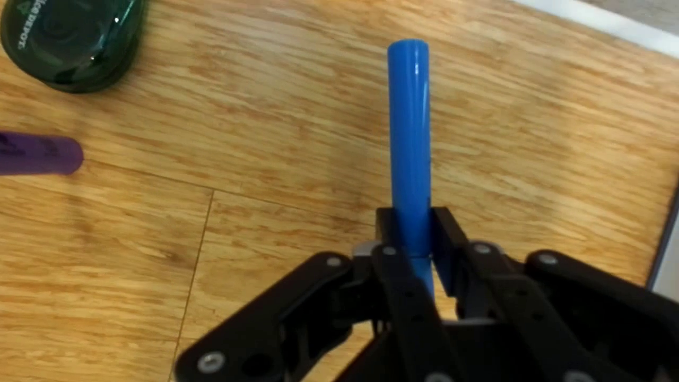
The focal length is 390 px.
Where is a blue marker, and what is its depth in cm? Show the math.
Location: (409, 138)
Edge pixels: (407, 39), (413, 263)
Apparent span = √((413 - 407)² + (263 - 39)²) = 224 px
Physical span ≈ 9.1 cm
Distance = focal length × physical span / apparent span = 390 × 9.1 / 224 = 15.8 cm
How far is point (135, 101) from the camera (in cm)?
19.1
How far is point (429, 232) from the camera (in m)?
0.164
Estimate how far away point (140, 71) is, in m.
0.190
